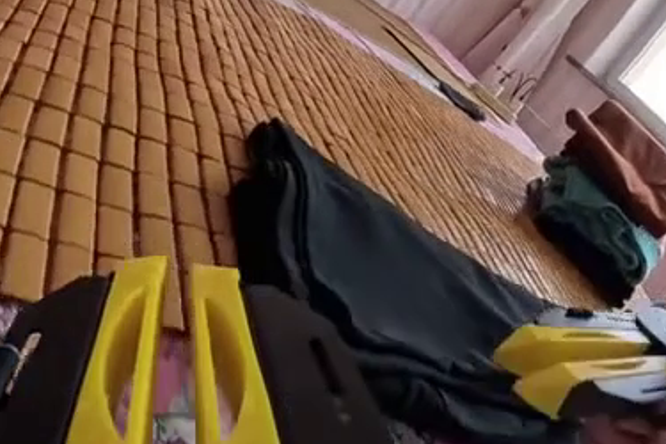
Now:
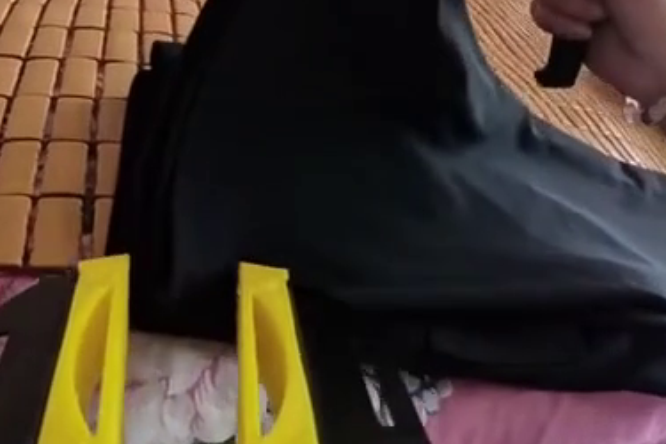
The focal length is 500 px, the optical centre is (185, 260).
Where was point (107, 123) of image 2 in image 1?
[216, 218]
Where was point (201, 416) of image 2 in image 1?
out of view
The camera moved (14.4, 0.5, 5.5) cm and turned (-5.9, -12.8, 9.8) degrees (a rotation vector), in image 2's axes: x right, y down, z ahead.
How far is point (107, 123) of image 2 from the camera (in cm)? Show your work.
Match in image 1: (216, 218)
Lens distortion: small
Corrected for the turn = (216, 218) rotated by (5.9, 12.8, -9.8) degrees = (320, 148)
Shift in x = 320 - 107 = 213 px
Pixels from centre = 320 - 185 = 135 px
Depth = (focal length · move right - pixels from centre · move ahead) / shift = (500 · 14.4 - 135 · 5.5) / 213 = (7200 - 742.5) / 213 = 6457.5 / 213 = 30.3 cm
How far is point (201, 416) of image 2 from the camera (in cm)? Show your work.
Match in image 1: out of view, so can't triangulate
Estimated depth ≈ 20.9 cm
